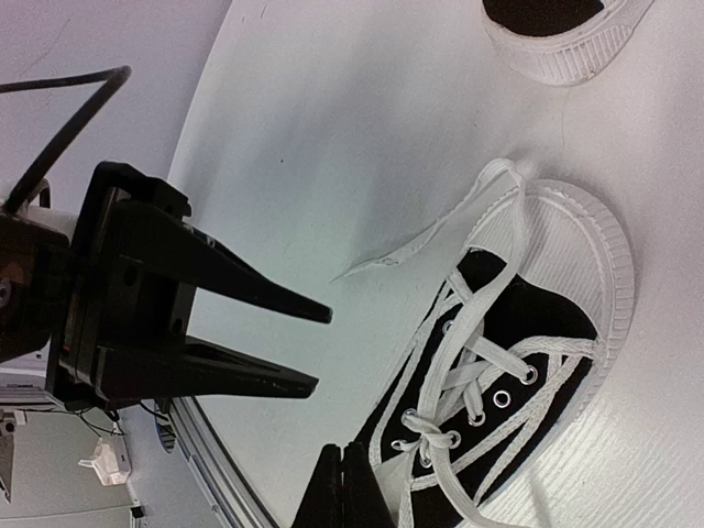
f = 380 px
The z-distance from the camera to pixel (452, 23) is 230 millimetres.
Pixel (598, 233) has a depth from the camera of 134 millimetres.
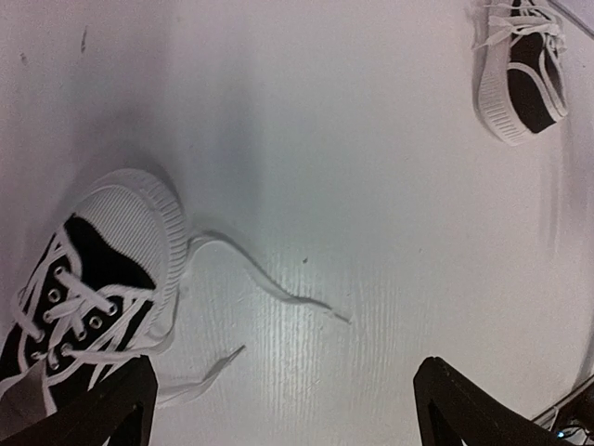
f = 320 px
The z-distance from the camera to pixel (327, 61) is 241 millimetres.
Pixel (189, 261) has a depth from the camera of 231 millimetres.
